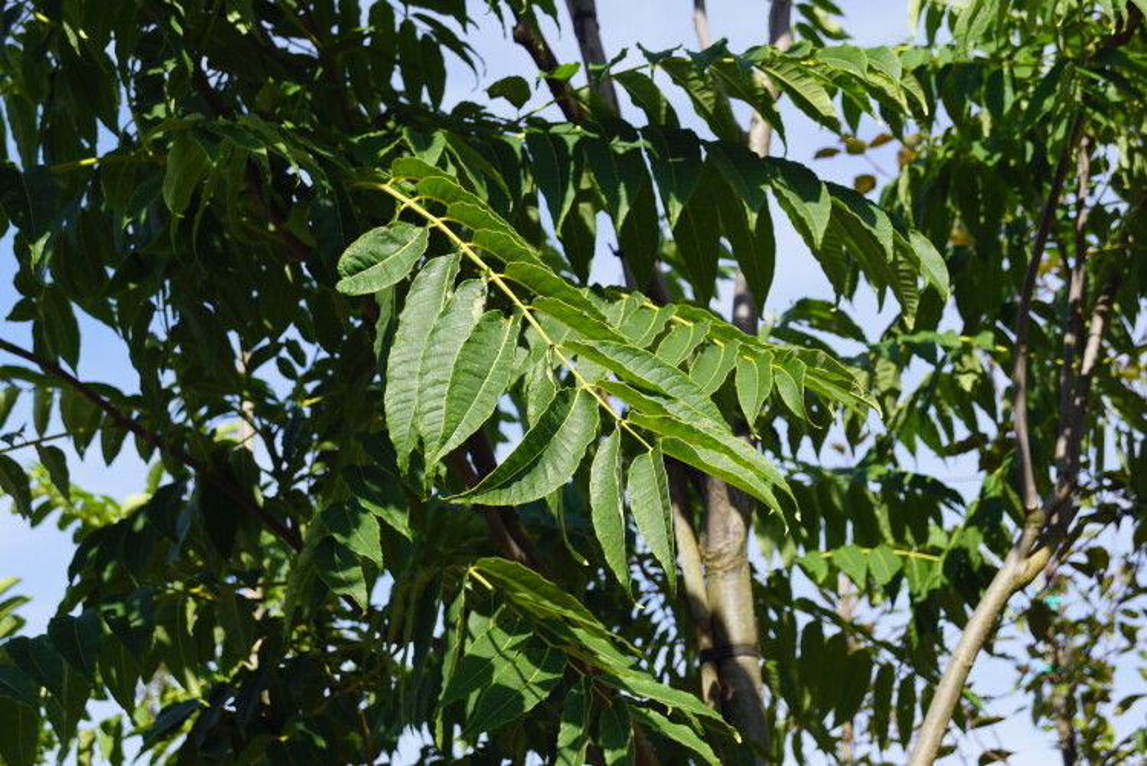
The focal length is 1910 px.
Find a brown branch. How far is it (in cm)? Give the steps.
Pixel: (1025, 324)
Edge pixels: (1031, 523), (1080, 112)
Size in pixels = sqrt((1080 - 1031)**2 + (523 - 112)**2) = 414 px
Actual size ~ 34.3 cm
Distance = focal length * actual size / size in pixels = 1910 * 34.3 / 414 = 158.2 cm
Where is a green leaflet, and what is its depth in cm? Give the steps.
Pixel: (412, 351)
Edge pixels: (398, 464), (437, 258)
Size in pixels = sqrt((437 - 398)**2 + (464 - 258)**2) = 210 px
Actual size ~ 11.6 cm
Distance = focal length * actual size / size in pixels = 1910 * 11.6 / 210 = 105.5 cm
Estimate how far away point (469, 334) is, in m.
1.04
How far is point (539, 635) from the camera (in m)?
1.24
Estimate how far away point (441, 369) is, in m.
1.03
